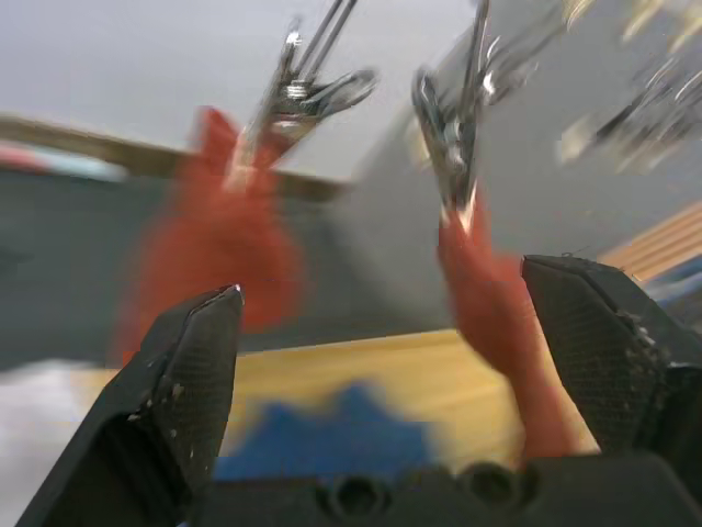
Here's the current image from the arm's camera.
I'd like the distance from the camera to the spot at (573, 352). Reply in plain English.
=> The estimated depth of the spot at (573, 352) from the camera is 0.08 metres.
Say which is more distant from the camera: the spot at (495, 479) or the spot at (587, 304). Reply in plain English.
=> In this photo, of the spot at (495, 479) and the spot at (587, 304), the more distant one is the spot at (587, 304).
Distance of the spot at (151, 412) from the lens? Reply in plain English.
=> The camera sees the spot at (151, 412) at a depth of 0.06 metres.
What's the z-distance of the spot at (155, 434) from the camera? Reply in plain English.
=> The spot at (155, 434) appears at a camera distance of 0.06 metres.
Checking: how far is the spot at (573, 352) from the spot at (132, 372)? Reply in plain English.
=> The Euclidean distance from the spot at (573, 352) to the spot at (132, 372) measures 0.08 metres.
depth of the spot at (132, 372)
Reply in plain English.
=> The spot at (132, 372) is at a depth of 0.07 metres.
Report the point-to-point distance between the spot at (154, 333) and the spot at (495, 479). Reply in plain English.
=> The spot at (154, 333) and the spot at (495, 479) sit about 0.06 metres from each other.
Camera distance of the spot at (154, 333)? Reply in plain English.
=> Relative to the camera, the spot at (154, 333) sits at a depth of 0.08 metres.
